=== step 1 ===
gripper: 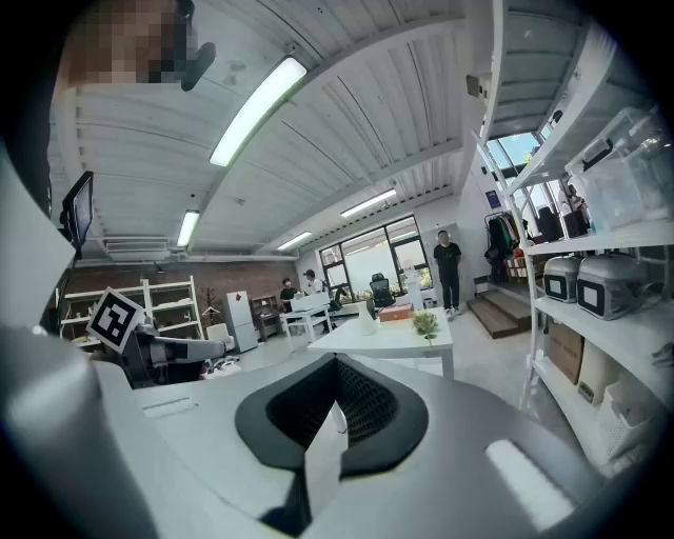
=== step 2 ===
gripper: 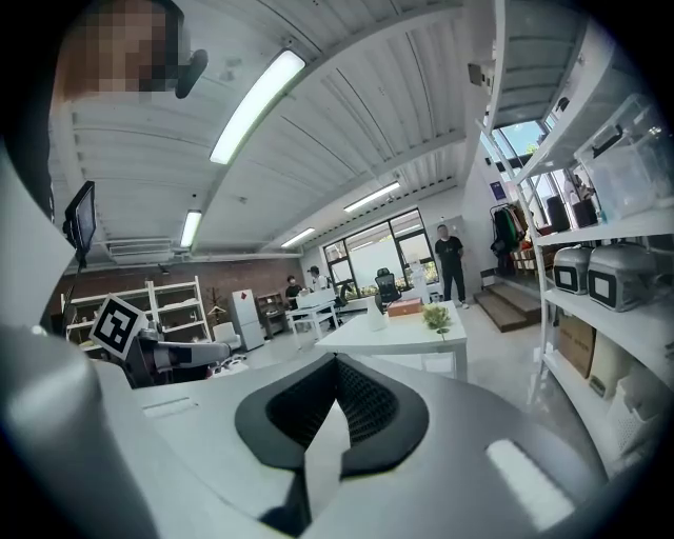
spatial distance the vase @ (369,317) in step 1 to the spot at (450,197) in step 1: 4.28 m
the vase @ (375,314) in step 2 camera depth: 0.89 m
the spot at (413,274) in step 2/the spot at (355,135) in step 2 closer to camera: the spot at (355,135) in step 2
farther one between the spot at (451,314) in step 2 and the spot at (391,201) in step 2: the spot at (391,201) in step 2
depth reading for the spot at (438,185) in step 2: 3.33 m
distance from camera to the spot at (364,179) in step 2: 2.55 m
